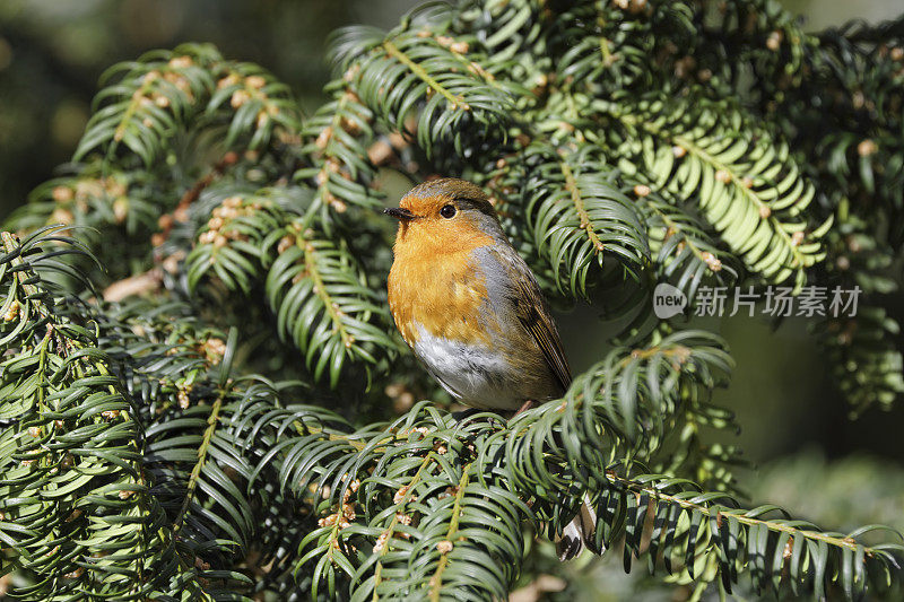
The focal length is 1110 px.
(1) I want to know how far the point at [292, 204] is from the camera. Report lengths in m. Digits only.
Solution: 0.35
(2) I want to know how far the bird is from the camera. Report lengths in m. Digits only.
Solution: 0.38
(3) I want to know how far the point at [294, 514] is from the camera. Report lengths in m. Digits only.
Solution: 0.32
